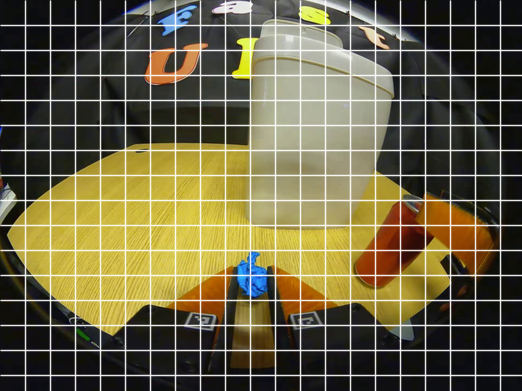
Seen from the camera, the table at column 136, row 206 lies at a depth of 22 centimetres.
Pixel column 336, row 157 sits 17 centimetres from the camera.
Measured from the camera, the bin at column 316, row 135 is 15 centimetres away.
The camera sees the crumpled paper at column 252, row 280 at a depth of 12 centimetres.
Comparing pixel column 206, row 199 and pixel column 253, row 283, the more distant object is pixel column 206, row 199.
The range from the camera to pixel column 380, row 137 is 15 centimetres.
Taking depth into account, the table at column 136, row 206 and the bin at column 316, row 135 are 27 centimetres apart.
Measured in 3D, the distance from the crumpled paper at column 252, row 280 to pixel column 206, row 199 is 18 centimetres.
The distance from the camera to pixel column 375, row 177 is 50 centimetres.
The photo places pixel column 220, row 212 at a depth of 24 centimetres.
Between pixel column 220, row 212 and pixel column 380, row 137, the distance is 24 centimetres.
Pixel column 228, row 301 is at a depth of 8 centimetres.
